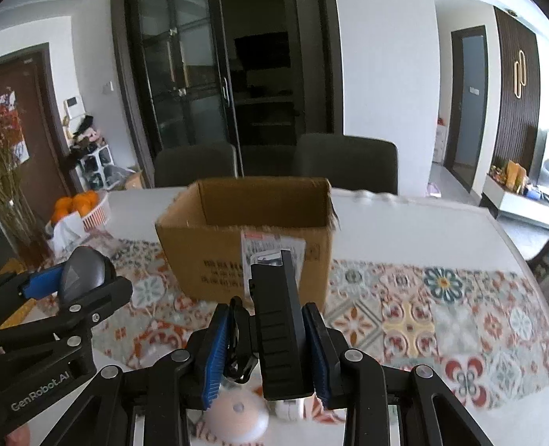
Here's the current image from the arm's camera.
Looking at the long black ribbed rectangular block at pixel x=278, y=319 and the spot at x=236, y=223, the one further back is the spot at x=236, y=223.
The camera's distance to the spot at x=255, y=134 comes out to 3.39 meters.
Relative to the camera, the spot at x=114, y=234 sits at a depth of 0.59 meters.
Seen from the camera, of the spot at x=433, y=84 and the spot at x=293, y=75 the further one is the spot at x=293, y=75.
The additional distance from the camera to the spot at x=435, y=167, beyond the spot at x=139, y=97, is 1.38 meters.
The estimated distance from the spot at x=255, y=134 to the long black ribbed rectangular block at pixel x=278, y=319 is 3.57 meters.
